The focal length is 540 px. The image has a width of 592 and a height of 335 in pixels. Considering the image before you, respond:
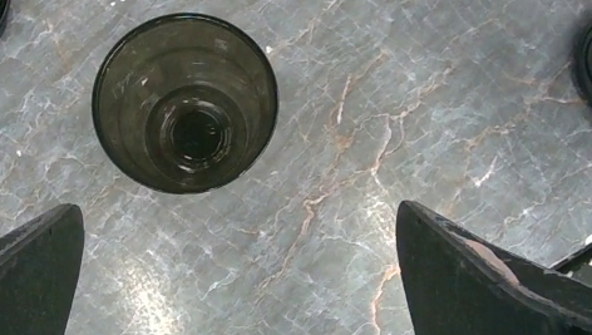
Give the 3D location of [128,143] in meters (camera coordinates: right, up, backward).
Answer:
(-0.080, 0.011, -0.252)

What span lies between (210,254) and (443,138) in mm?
169

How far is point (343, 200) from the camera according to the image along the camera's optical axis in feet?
1.156

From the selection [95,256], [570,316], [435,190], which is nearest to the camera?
[570,316]

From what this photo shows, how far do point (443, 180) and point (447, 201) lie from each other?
0.55 inches

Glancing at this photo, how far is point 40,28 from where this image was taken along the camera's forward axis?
0.342 metres

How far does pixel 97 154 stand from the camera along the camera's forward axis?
13.25 inches

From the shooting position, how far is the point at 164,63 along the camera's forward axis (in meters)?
0.262

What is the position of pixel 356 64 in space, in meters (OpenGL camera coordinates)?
(0.039, 0.069, -0.365)

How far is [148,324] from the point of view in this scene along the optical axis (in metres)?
0.328

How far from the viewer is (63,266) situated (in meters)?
0.128

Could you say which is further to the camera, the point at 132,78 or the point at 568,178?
the point at 568,178

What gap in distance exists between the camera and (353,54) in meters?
0.365

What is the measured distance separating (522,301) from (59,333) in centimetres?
10.1

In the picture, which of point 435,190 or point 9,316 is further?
point 435,190

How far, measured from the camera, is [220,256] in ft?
1.111

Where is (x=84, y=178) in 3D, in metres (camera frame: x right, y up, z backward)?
(-0.135, -0.007, -0.334)

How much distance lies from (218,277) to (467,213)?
0.538 feet

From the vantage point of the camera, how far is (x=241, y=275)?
33.9 cm

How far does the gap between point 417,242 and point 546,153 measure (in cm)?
27.4

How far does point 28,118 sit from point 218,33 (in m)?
0.161

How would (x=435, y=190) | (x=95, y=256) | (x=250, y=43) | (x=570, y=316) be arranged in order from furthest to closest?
(x=435, y=190) > (x=95, y=256) > (x=250, y=43) > (x=570, y=316)

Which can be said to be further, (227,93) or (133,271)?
(133,271)
